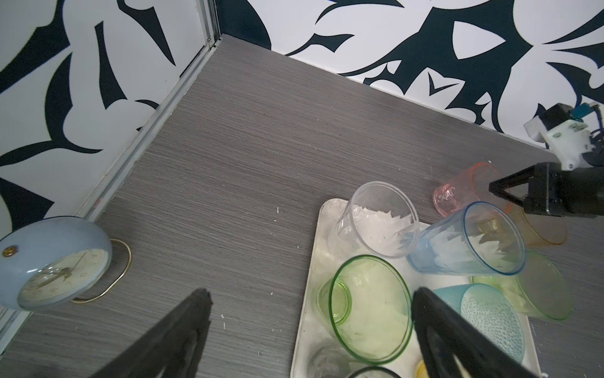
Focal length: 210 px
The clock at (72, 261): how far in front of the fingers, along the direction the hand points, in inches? 4.0 in
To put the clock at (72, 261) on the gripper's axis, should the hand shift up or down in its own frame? down
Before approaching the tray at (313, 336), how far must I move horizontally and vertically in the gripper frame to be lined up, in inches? right 0.3 in; down 8.6 in
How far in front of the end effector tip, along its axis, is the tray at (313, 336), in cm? 10.6 cm
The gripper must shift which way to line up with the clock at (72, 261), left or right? left
